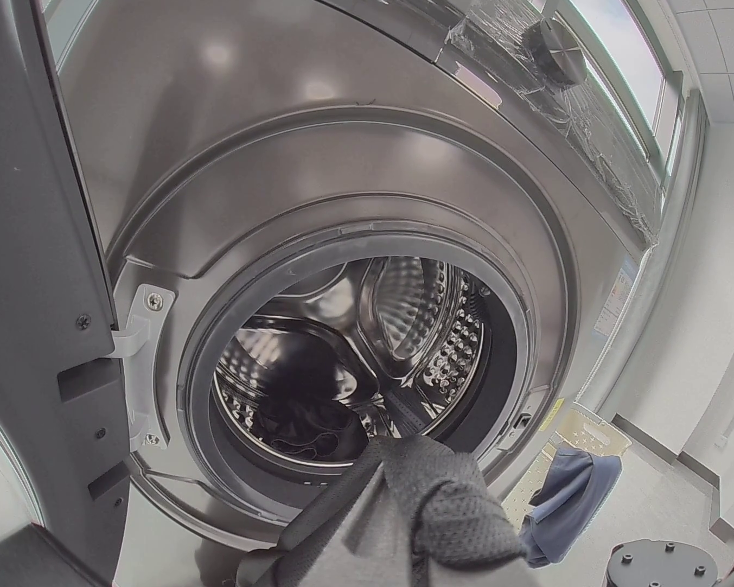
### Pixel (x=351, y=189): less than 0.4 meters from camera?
yep

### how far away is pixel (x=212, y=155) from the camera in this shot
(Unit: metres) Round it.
0.13 meters

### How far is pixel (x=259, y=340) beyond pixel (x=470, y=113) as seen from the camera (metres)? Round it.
0.33 meters

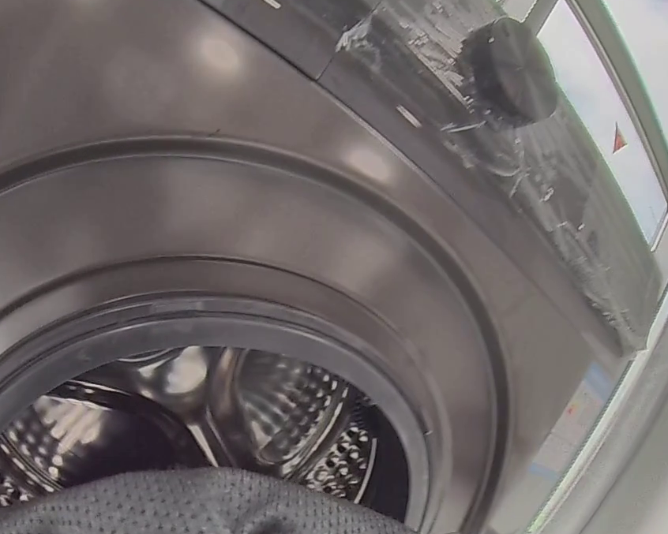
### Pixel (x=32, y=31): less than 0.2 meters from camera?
yep

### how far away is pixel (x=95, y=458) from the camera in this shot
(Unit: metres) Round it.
0.45 meters

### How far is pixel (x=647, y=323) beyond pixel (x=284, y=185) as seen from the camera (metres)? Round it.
0.13 meters

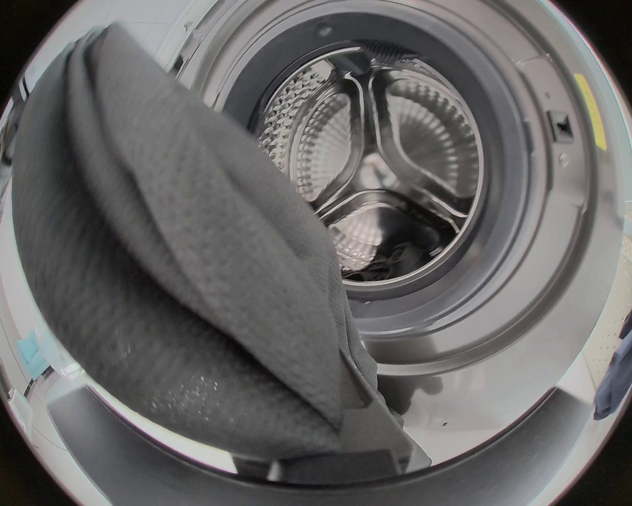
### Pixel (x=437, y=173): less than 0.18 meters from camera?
nope

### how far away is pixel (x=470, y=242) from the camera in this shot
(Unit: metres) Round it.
0.13 meters

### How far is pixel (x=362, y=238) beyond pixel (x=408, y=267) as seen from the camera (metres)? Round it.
0.21 meters

